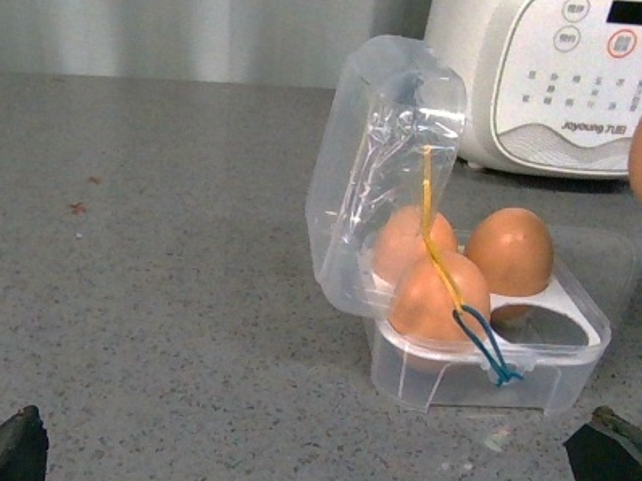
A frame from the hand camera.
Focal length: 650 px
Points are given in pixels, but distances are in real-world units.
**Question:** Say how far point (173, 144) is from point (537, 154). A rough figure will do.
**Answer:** approx. 29 cm

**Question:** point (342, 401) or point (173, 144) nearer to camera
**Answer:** point (342, 401)

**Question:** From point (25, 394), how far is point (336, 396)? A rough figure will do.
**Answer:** approx. 13 cm

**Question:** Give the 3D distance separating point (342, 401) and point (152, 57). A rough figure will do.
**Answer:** approx. 56 cm

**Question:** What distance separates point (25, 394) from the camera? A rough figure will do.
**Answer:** approx. 25 cm

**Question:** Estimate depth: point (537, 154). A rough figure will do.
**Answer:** approx. 50 cm

